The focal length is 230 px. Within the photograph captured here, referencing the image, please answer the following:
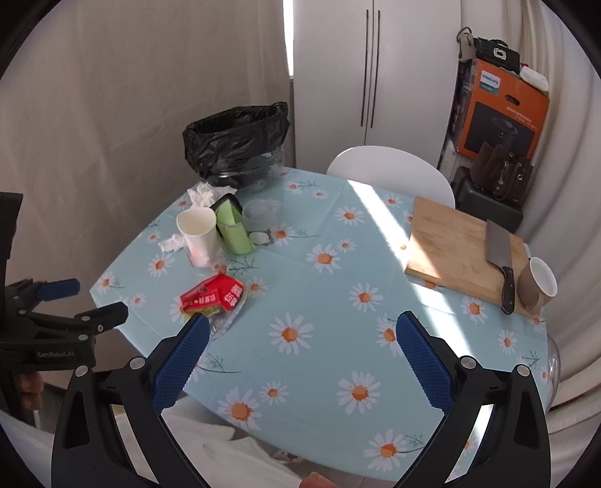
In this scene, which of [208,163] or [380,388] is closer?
[380,388]

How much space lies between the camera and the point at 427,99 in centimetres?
94.5

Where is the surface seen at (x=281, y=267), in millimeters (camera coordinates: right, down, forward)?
(-32, 30, 404)

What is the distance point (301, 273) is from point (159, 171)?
25.67 inches

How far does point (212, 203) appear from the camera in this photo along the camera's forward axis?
456 millimetres

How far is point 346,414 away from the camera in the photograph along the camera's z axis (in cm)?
23.6

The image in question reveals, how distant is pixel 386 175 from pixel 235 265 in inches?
18.85

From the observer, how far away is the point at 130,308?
0.340 m

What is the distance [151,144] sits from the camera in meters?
0.597

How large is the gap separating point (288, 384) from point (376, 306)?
180 millimetres

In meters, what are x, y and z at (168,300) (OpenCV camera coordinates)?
(-0.232, 0.090, 0.356)

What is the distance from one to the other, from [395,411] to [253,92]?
127.8cm

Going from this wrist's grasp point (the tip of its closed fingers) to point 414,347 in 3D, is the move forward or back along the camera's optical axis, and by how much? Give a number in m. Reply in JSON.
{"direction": "back", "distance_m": 0.042}

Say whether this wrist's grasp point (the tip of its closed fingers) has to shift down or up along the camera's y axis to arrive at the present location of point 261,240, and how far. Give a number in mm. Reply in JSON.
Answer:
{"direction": "up", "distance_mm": 54}

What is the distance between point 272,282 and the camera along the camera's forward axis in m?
0.382

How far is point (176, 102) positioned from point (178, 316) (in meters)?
0.730

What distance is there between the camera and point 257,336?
0.317m

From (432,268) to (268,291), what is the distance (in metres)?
0.292

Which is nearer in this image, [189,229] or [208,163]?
[189,229]

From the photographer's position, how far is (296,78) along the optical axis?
46.55 inches

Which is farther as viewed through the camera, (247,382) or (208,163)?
(208,163)

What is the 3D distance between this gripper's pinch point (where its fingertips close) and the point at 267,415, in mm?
211

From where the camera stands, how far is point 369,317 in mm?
332

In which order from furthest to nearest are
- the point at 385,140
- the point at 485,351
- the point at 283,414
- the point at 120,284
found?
the point at 385,140 → the point at 120,284 → the point at 485,351 → the point at 283,414

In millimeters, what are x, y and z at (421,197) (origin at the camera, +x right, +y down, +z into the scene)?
(304, -131, 512)

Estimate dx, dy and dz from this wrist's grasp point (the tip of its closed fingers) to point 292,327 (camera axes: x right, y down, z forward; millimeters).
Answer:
(-11, 78, 197)

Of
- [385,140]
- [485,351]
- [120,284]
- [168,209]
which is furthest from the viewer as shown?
[385,140]
